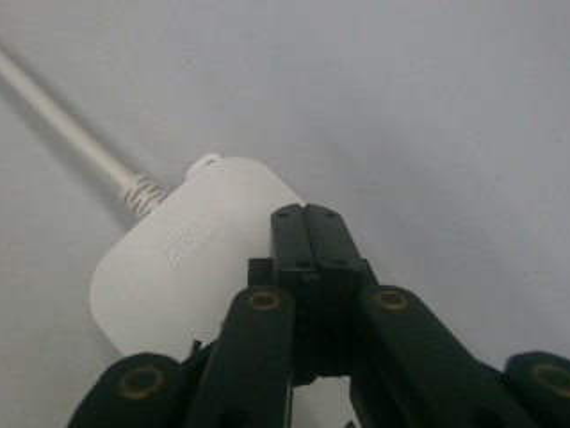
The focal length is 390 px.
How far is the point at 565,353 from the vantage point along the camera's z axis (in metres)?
0.14

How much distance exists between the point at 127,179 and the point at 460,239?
121mm

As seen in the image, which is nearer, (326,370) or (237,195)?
(326,370)

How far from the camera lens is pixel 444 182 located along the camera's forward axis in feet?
0.50

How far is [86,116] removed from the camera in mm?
148

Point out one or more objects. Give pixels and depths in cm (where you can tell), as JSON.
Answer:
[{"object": "strip", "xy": [168, 268], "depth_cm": 10.5}, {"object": "cable", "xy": [27, 91]}]

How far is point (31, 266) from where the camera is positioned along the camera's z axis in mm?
132

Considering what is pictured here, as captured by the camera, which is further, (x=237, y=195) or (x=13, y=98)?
(x=13, y=98)

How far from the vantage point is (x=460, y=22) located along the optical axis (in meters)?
0.17

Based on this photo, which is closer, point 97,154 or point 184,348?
point 184,348

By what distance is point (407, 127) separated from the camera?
0.16 meters

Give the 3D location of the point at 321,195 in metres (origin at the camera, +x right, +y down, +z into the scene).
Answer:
(0.013, -0.007, 0.147)

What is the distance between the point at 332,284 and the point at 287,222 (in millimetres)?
28

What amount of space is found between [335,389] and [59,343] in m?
0.10

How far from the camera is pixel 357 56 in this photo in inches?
6.43

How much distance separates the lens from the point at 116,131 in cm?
14.7

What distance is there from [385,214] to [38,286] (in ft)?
0.42

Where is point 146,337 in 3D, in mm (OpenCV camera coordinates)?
(-37, 33, 100)
